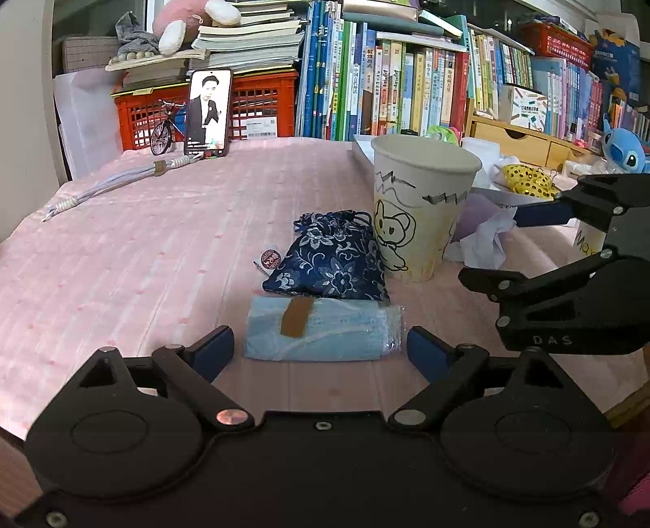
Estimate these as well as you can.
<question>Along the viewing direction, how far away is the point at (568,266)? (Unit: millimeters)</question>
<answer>~116 mm.</answer>
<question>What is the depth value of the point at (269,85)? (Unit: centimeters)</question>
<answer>~48.4 cm.</answer>
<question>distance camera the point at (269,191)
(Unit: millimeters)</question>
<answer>~330 mm.</answer>
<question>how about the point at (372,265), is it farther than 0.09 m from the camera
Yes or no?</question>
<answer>Yes.</answer>
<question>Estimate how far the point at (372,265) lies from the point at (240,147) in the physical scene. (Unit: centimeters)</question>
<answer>~40.2 cm.</answer>
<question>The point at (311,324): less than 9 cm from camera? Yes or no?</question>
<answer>No.</answer>
